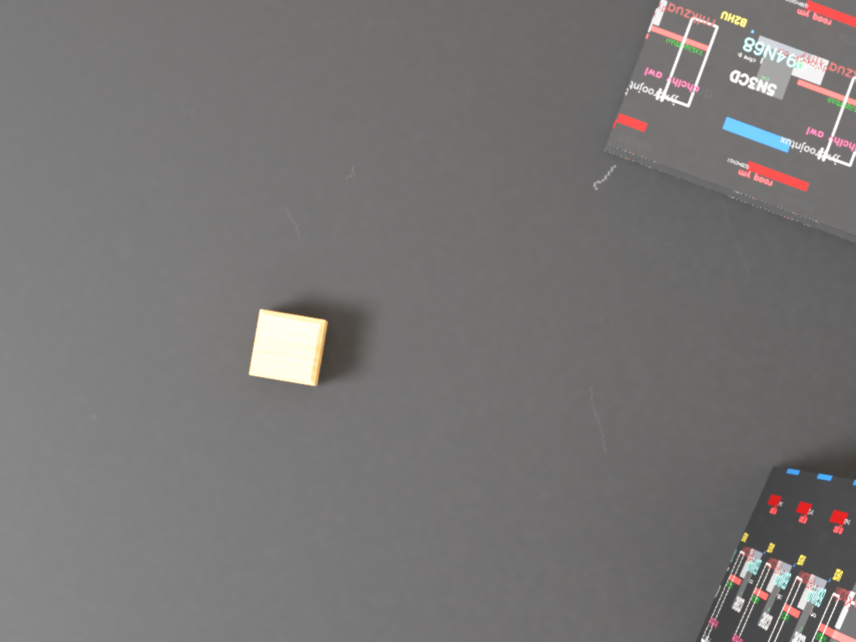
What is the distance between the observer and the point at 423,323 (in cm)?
80.1

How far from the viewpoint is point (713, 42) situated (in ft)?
2.579

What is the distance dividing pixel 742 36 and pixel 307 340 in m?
0.163

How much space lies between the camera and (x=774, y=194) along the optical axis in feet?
2.573

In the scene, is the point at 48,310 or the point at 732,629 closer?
the point at 732,629

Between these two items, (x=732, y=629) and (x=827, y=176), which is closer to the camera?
(x=732, y=629)

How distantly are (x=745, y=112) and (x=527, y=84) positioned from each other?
0.227 feet

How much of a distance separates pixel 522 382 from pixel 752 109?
110mm

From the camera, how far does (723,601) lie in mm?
776

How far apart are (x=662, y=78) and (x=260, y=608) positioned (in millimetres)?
206

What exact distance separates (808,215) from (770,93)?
0.039 meters

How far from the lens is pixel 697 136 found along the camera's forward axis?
78.5 cm

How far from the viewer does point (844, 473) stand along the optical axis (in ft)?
2.624

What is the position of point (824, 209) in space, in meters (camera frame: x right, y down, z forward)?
(0.121, -0.034, 0.784)

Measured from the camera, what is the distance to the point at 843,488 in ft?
2.153

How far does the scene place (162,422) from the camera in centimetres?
80.0

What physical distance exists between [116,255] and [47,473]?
7.1cm

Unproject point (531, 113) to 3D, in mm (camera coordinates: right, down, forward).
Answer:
(32, -65, 804)

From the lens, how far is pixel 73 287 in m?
0.802

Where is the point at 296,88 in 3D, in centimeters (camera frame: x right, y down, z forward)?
(-4.1, -7.3, 80.4)

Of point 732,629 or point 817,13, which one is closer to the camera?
point 732,629
